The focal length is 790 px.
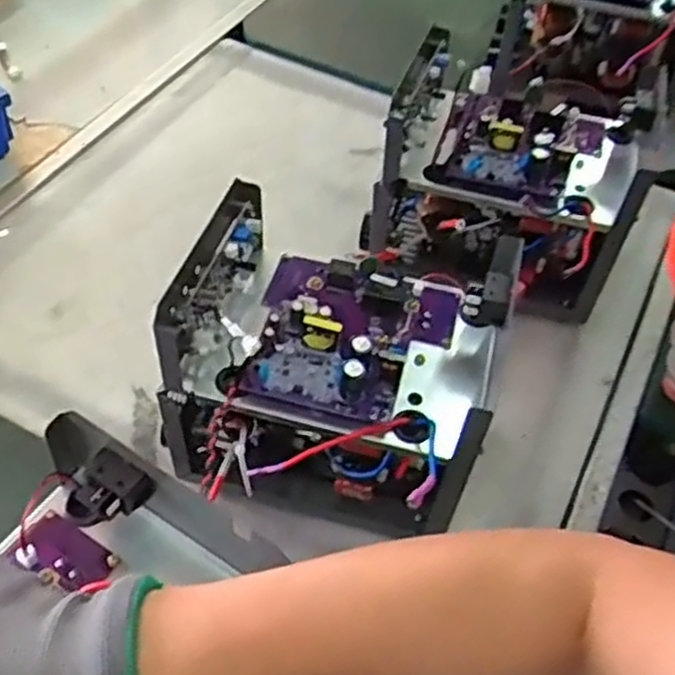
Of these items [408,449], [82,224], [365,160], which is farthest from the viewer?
[365,160]

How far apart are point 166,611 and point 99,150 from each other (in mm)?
653

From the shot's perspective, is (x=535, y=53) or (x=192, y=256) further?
(x=535, y=53)

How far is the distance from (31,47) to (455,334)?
0.716 m

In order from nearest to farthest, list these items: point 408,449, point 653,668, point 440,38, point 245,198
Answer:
1. point 653,668
2. point 408,449
3. point 245,198
4. point 440,38

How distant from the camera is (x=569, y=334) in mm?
718

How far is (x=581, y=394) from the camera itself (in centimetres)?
68.5

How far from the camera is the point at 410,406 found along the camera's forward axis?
51.8 centimetres

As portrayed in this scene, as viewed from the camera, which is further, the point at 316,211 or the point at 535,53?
the point at 535,53

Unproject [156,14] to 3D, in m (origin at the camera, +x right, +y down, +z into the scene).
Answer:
(-0.286, -0.510, 1.250)

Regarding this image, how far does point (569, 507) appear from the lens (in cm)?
61.0

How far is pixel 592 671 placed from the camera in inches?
12.88

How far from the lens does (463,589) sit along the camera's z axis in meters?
0.322

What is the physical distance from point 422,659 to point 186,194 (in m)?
0.578

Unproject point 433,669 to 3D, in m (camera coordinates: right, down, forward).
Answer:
(0.040, 0.138, 0.331)

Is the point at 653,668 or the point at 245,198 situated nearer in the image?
the point at 653,668

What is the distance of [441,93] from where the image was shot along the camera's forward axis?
2.352 feet

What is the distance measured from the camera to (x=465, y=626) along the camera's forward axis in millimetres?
324

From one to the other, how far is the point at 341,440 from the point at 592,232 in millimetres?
282

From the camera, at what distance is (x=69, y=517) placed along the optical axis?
440mm

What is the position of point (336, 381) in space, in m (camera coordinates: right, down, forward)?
(-0.001, 0.028, 0.509)

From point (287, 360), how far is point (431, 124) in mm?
306

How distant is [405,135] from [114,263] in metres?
0.301
